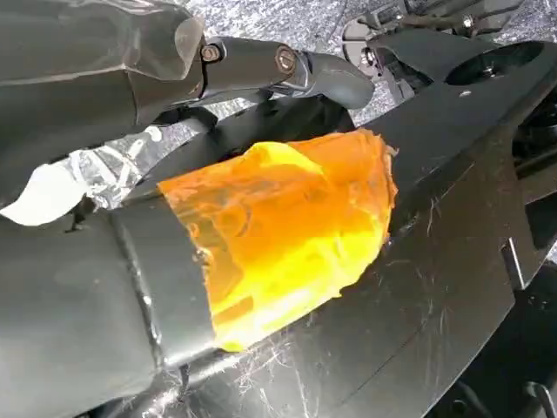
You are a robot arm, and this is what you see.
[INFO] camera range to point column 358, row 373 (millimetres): 132
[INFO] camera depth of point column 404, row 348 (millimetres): 140
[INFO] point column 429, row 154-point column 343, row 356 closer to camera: point column 343, row 356
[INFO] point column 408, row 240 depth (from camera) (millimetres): 131
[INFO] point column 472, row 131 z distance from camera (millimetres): 153
